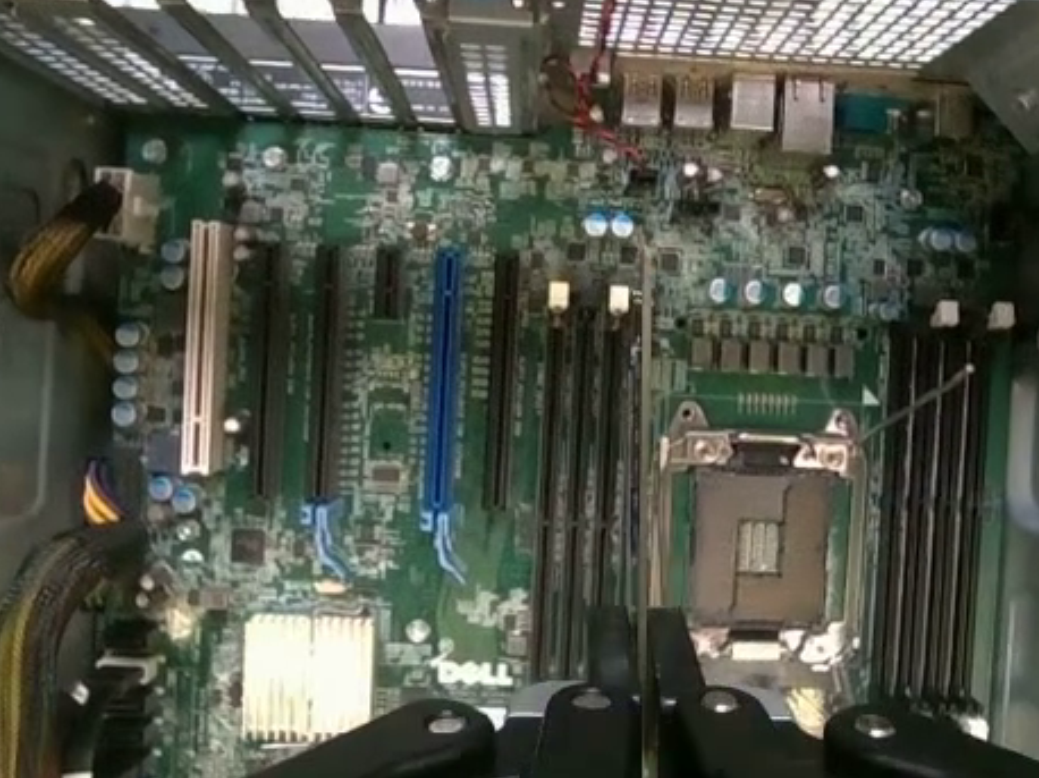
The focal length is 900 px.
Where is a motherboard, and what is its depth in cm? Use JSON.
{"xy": [457, 391], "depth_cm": 31.6}
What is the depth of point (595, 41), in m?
0.273
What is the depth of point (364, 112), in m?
0.298
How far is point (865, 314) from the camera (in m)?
0.324
